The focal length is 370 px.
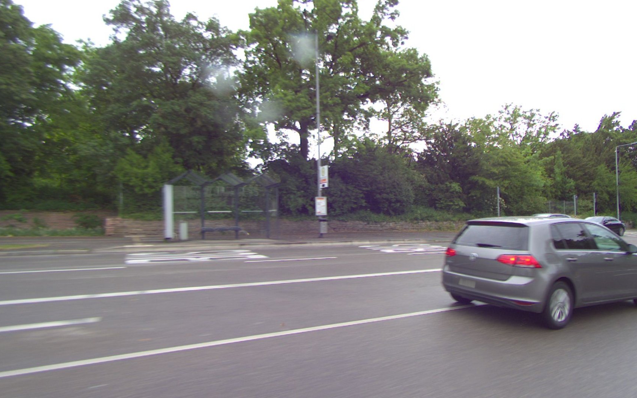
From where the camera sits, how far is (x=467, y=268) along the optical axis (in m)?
4.24

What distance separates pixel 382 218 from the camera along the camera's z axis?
2606 cm

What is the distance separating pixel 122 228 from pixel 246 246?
8705mm

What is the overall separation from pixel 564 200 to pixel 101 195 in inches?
1680

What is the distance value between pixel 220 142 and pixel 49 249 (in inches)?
454

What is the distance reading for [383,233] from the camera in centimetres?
2124

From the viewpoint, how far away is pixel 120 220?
19176 millimetres

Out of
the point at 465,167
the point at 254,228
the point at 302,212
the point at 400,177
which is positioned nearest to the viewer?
the point at 254,228

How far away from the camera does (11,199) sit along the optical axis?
2134cm

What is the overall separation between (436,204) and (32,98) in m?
26.5

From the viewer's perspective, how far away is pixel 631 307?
18.9ft

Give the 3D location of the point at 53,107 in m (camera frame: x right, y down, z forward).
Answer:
(-15.70, -5.20, 22.84)

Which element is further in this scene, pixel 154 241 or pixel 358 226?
pixel 358 226

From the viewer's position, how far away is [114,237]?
1693 centimetres

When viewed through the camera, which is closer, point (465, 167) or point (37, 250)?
point (37, 250)

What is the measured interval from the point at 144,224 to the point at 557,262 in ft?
62.9

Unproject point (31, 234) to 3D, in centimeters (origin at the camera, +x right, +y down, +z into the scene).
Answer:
(-1334, 158, 1775)

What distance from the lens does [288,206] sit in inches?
956

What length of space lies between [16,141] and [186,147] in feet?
27.5

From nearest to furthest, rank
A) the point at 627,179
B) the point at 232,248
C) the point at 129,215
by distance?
the point at 232,248
the point at 129,215
the point at 627,179

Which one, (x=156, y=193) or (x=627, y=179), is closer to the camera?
(x=156, y=193)

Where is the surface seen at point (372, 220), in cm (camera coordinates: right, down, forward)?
(381, 142, 2575)

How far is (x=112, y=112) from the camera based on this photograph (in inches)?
795
